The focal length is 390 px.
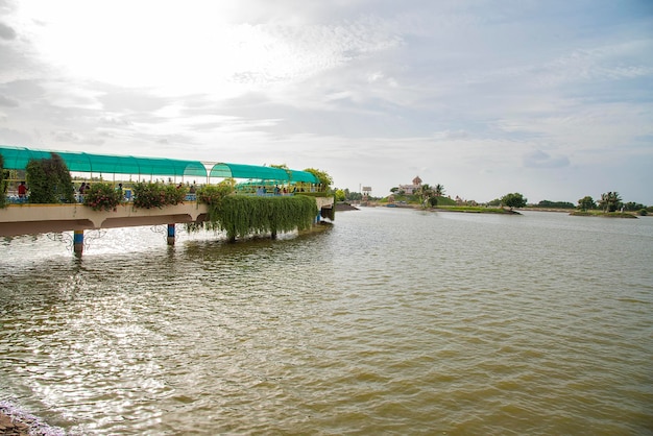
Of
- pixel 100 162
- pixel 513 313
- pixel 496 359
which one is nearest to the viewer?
pixel 496 359

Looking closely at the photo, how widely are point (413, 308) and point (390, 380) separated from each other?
670 cm

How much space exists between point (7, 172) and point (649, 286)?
38121 millimetres

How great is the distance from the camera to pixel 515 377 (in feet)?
34.3

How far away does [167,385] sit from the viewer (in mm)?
9227

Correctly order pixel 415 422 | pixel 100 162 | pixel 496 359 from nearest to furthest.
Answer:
pixel 415 422
pixel 496 359
pixel 100 162

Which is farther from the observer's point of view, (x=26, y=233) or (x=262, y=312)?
(x=26, y=233)

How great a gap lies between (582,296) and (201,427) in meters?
19.8

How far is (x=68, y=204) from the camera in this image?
21828mm

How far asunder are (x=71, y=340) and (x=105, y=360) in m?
2.11

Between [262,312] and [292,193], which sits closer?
[262,312]

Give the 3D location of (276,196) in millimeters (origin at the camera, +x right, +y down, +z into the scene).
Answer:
(-4839, -2089, 38375)

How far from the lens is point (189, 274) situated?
21312 millimetres

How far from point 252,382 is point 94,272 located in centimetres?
1547

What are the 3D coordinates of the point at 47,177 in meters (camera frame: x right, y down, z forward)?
(-14.94, -2.15, 21.03)

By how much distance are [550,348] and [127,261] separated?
896 inches

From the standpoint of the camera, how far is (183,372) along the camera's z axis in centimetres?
987

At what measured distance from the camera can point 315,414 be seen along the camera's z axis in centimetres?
827

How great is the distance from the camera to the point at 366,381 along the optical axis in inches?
387

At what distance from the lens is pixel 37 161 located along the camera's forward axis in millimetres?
21078

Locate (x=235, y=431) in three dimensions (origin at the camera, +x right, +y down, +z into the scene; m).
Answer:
(-1.76, 4.12, 7.59)

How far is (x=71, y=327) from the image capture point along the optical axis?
42.0ft

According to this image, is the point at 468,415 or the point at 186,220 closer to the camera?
the point at 468,415
